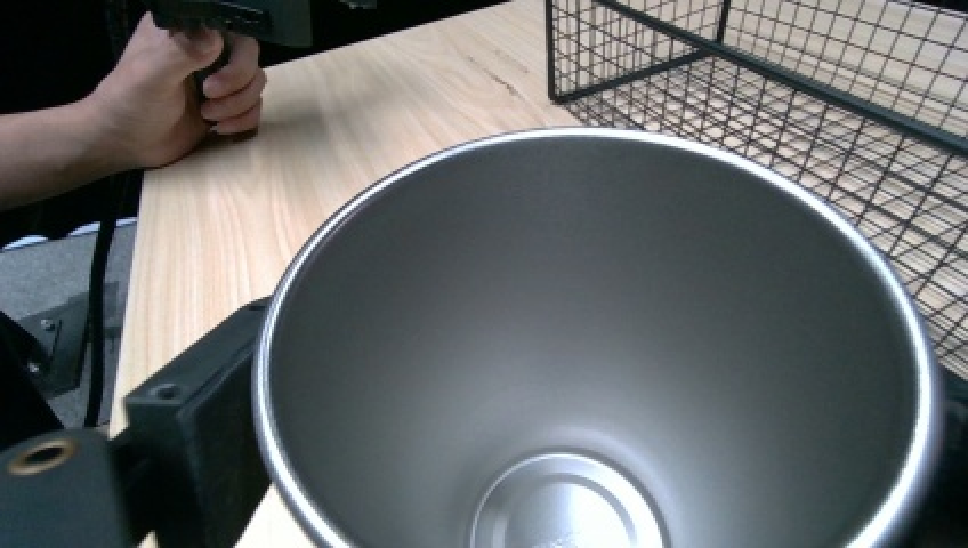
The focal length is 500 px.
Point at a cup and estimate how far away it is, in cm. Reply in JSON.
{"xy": [594, 343], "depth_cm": 10.0}
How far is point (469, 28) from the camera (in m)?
0.48
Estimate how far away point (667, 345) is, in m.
0.09
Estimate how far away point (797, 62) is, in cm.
34.1
